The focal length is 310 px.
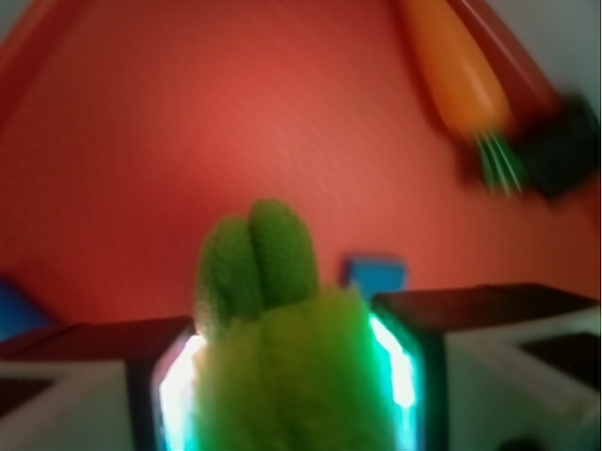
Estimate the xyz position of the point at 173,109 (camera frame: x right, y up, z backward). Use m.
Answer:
(-0.050, 0.054, -0.135)

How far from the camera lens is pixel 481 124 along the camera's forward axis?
138 mm

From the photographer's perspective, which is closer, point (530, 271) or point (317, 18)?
point (317, 18)

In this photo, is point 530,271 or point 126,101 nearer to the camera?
point 126,101

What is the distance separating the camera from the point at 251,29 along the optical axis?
131 mm

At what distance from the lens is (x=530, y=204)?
0.160m

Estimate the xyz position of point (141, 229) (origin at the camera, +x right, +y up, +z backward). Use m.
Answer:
(-0.069, 0.000, -0.146)

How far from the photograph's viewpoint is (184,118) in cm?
13.7

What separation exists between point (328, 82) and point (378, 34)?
32mm

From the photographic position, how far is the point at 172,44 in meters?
0.131

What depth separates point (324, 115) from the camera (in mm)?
142

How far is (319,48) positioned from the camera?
0.135m

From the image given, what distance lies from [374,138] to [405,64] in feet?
0.121

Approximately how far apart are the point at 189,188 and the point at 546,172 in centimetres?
17.4

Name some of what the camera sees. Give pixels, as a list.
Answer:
- green animal (281, 339)

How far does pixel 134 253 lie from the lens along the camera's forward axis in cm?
14.8

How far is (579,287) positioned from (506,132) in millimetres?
116
